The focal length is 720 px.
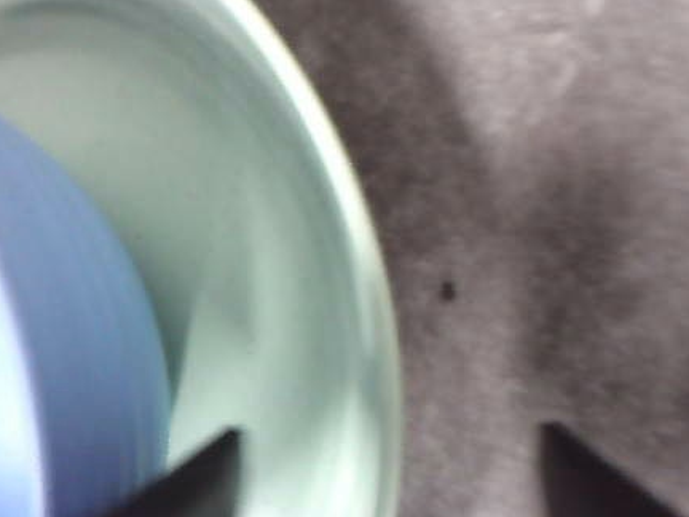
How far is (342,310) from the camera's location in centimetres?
14.1

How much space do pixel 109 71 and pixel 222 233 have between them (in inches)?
1.78

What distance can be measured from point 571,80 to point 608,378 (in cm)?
5.1

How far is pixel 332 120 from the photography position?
0.140 metres

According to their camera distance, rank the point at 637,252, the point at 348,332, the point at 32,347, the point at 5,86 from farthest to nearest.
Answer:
the point at 5,86, the point at 348,332, the point at 637,252, the point at 32,347

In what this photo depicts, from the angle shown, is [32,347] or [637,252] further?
[637,252]

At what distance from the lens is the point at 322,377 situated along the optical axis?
144 millimetres

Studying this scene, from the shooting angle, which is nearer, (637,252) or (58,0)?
(637,252)

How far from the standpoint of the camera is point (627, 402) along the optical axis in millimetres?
119

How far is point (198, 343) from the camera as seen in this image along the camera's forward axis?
0.511 ft

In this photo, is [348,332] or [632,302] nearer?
[632,302]

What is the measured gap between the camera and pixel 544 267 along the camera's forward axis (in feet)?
0.408

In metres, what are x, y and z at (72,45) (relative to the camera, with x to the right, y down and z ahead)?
(-0.060, -0.047, 0.165)

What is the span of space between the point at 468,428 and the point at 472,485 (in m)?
0.011

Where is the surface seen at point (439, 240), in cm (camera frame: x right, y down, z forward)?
(1.8, -0.3, 13.2)

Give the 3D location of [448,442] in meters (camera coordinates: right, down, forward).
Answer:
(0.020, 0.035, 0.133)

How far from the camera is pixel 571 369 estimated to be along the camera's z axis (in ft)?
0.404

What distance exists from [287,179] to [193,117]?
1.02 inches

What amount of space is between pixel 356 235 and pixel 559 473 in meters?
0.046

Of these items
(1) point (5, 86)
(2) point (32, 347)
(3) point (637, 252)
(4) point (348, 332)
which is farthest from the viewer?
(1) point (5, 86)

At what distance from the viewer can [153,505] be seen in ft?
0.310

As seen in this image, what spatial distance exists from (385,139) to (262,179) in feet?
0.091

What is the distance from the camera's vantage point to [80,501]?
0.097 m
